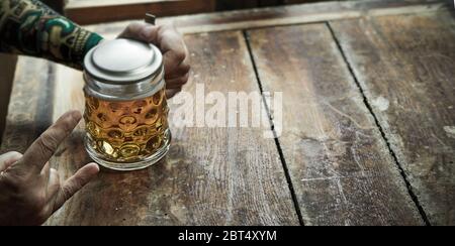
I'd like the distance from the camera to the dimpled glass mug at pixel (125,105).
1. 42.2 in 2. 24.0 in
1
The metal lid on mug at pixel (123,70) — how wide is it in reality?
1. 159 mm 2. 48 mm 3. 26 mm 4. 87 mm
4
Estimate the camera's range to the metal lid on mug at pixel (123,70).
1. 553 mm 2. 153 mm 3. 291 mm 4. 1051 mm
4
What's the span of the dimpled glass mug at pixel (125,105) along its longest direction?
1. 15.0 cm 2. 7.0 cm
1
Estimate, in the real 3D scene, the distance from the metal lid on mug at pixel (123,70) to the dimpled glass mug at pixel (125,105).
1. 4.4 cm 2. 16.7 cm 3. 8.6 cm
1
